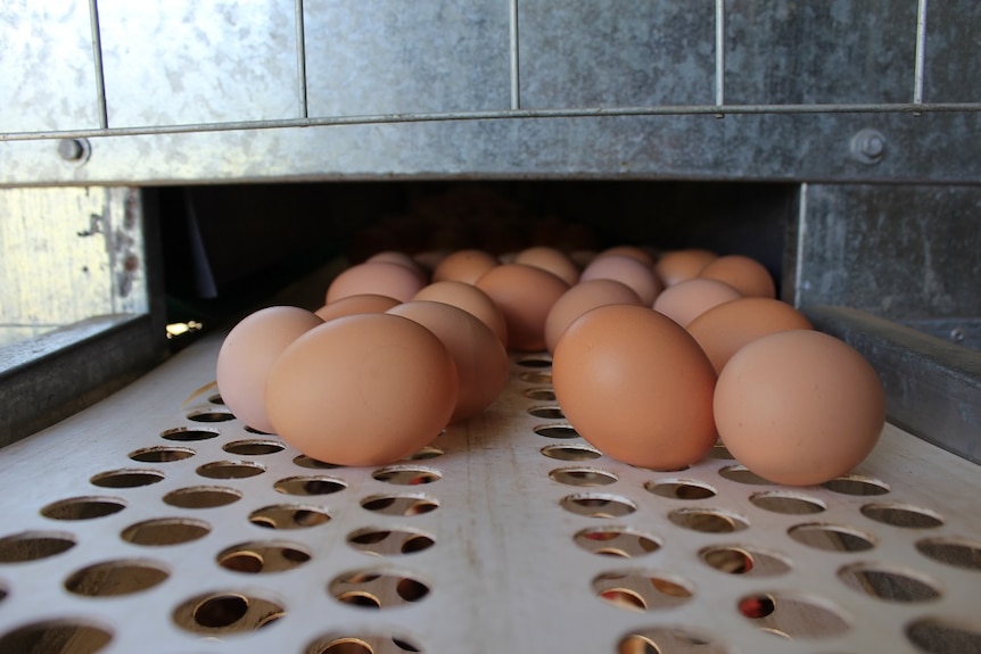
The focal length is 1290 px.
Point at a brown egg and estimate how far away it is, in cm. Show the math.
Pixel: (361, 389)
Edges: (265, 403), (454, 375)
Apparent span = √((454 − 265)² + (403 − 375)²) = 191 px
True span ≈ 5.5 cm
Distance from the camera = focal length × true span / apparent span = 1290 × 5.5 / 191 = 37.1 cm
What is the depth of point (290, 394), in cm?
37.1
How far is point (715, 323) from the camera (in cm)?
43.2
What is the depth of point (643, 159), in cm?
50.8
